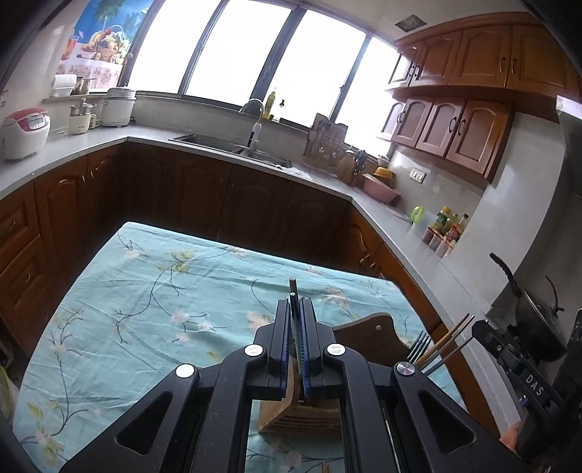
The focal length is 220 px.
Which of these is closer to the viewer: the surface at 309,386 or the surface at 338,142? surface at 309,386
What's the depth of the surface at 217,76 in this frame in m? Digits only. 1.35
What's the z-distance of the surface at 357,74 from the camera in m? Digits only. 1.47
